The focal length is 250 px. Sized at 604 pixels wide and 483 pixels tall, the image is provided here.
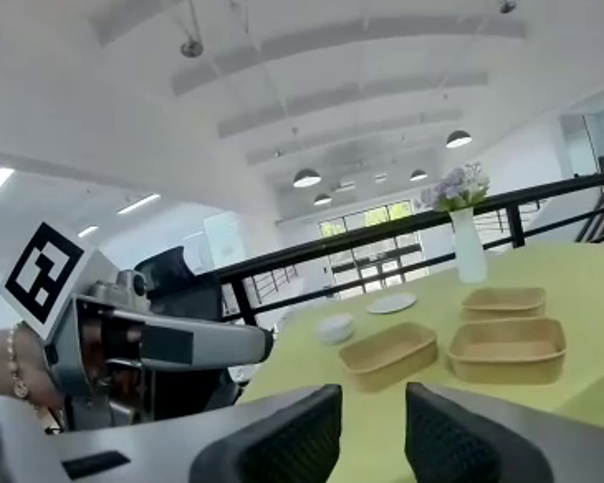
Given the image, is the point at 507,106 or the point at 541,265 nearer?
the point at 541,265

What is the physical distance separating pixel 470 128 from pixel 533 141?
1.590 meters

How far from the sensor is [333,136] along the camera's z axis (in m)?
5.204

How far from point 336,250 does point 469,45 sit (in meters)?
4.552

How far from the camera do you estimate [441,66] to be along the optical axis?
3506mm

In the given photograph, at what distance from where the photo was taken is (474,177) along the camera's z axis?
0.607m

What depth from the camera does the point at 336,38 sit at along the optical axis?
9.917 ft

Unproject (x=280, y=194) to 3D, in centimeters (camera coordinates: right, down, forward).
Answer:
(-55.4, -117.8, 639.9)

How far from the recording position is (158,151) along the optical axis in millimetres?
3237

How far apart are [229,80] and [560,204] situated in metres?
4.947

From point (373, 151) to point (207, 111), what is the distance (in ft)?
11.758

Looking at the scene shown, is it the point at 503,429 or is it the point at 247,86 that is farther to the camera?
the point at 247,86

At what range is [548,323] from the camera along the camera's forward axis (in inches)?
9.55

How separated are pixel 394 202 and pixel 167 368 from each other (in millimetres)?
6792

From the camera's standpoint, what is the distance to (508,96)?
3.356 metres

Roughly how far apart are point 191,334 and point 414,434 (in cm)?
13.5

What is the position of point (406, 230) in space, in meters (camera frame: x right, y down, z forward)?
(0.453, -0.052, 1.032)

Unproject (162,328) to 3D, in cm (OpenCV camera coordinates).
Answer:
(-8.7, 5.1, 14.6)

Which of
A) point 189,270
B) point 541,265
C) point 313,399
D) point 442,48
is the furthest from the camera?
point 442,48

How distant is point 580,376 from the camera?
15.9cm

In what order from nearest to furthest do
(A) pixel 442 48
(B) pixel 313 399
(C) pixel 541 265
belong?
(B) pixel 313 399 < (C) pixel 541 265 < (A) pixel 442 48

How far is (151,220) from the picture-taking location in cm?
531.3

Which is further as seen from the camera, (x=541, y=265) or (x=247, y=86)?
(x=247, y=86)
